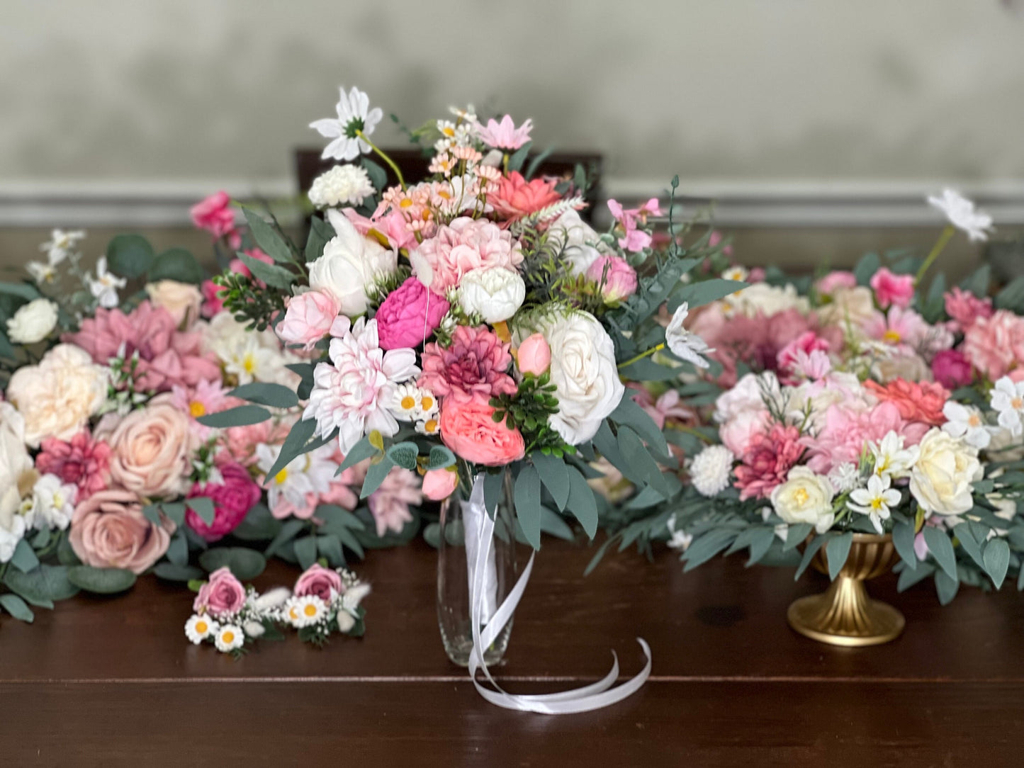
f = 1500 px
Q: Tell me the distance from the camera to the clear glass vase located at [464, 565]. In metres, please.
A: 1.27
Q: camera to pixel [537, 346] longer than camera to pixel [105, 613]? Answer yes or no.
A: no
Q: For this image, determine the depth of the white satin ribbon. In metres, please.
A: 1.26
